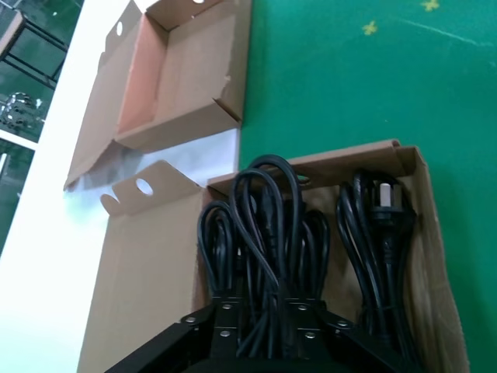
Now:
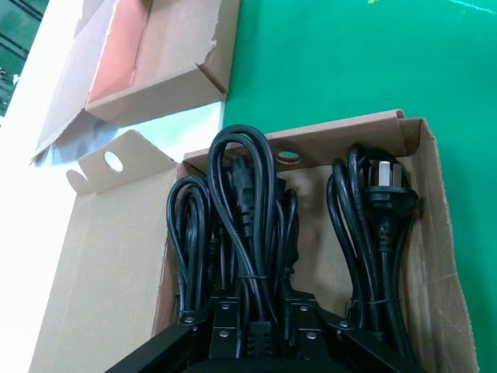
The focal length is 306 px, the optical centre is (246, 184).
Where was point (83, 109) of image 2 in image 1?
[113, 140]
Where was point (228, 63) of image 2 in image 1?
[242, 93]
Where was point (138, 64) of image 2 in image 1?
[159, 94]
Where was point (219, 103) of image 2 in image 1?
[234, 130]
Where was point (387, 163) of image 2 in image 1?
[388, 185]
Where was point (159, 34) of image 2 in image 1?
[177, 66]
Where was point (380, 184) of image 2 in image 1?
[382, 205]
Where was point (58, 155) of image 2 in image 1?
[89, 180]
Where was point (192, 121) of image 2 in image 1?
[212, 147]
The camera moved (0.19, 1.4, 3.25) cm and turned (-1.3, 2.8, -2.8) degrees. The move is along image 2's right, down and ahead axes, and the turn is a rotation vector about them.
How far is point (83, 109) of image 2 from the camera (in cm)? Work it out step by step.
In image 1: (113, 140)
Lens distortion: small
With the camera's turn undone = (113, 140) rotated by (1.3, -2.8, 2.8) degrees = (97, 125)
Disparity in y = 125 − 109 = 16 px
Pixels from centre = 125 − 184 = -59 px
Depth = (focal length × move down − pixels from centre × move ahead) ÷ disparity = (306 × 1.4 − (-59) × 3.25) ÷ 16 = (428.4 − (-191.75)) ÷ 16 = 620.15 ÷ 16 = 38.8 cm
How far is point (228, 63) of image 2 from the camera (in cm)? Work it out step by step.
In image 1: (242, 93)
Lens distortion: small
With the camera's turn undone = (242, 93) rotated by (1.3, -2.8, 2.8) degrees = (232, 85)
Disparity in y = 85 − 63 = 22 px
Pixels from centre = 85 − 184 = -99 px
Depth = (focal length × move down − pixels from centre × move ahead) ÷ disparity = (306 × 1.4 − (-99) × 3.25) ÷ 22 = (428.4 − (-321.75)) ÷ 22 = 750.15 ÷ 22 = 34.1 cm
